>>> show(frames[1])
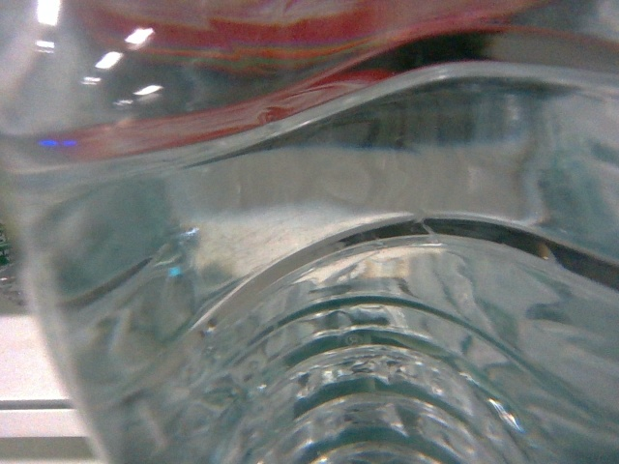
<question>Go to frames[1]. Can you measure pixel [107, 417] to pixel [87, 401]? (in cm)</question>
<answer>About 2.0 cm, straight-line.</answer>
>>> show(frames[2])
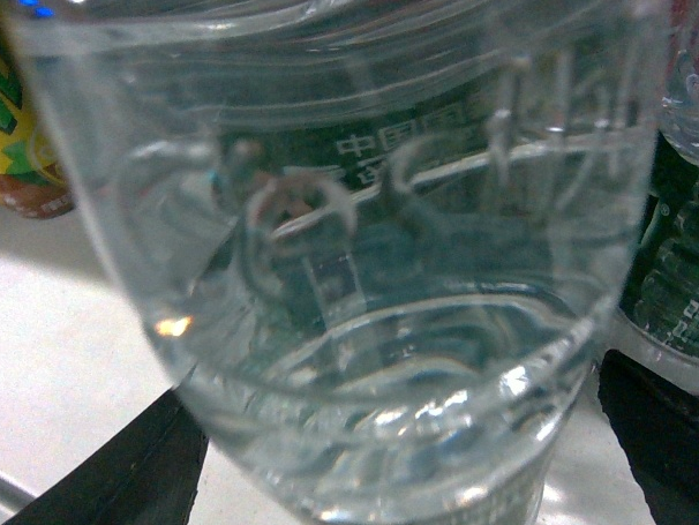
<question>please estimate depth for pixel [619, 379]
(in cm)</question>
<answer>About 9.0 cm from the camera.</answer>
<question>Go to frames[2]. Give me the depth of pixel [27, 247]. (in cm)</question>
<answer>I'd say 32.4 cm.</answer>
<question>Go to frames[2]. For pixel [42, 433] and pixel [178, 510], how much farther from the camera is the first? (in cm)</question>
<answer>Depth difference is 13.3 cm.</answer>
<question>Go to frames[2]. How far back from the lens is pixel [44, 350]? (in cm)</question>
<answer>25.1 cm from the camera.</answer>
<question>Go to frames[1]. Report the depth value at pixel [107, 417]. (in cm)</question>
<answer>Approximately 18.9 cm.</answer>
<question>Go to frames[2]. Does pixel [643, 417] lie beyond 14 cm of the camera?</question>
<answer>no</answer>
